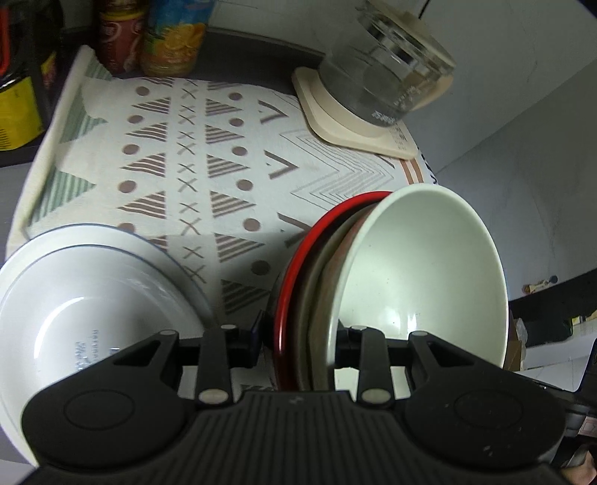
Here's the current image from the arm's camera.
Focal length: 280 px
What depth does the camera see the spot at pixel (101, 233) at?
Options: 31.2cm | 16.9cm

16.9cm

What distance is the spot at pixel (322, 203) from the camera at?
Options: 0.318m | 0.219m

0.318m

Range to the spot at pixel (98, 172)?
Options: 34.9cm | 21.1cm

21.1cm

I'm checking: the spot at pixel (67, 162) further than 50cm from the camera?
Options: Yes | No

No

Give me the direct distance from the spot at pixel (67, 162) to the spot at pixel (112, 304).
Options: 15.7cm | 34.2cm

15.7cm

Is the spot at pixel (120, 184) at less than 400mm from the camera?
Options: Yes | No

Yes

